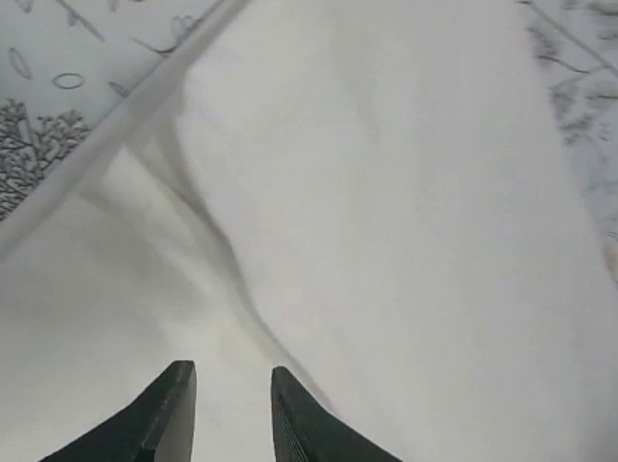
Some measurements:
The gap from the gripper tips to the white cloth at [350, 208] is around 80 mm.
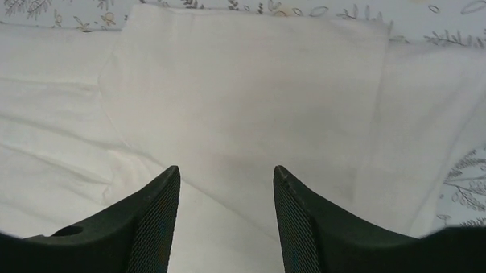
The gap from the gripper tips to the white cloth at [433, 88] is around 127 mm.
